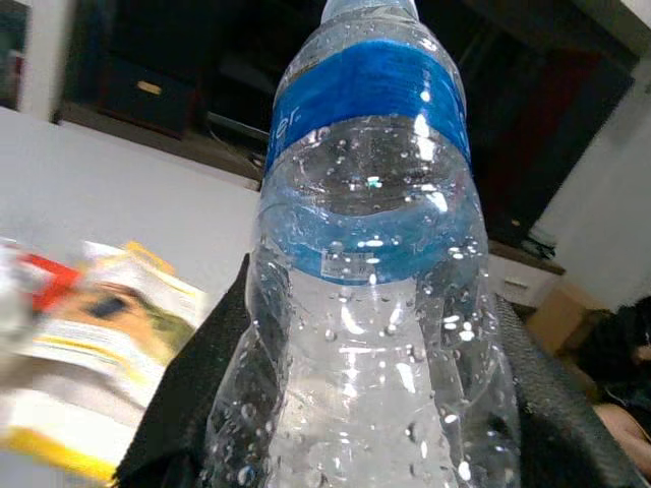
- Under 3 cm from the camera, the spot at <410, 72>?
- No
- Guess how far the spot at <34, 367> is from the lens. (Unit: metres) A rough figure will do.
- 0.19 m
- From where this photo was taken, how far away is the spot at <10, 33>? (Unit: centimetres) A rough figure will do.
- 97 cm
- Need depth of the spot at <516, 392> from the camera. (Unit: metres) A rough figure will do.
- 0.06 m
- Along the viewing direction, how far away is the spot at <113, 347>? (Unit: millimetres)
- 223 mm
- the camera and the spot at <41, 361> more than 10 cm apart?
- Yes
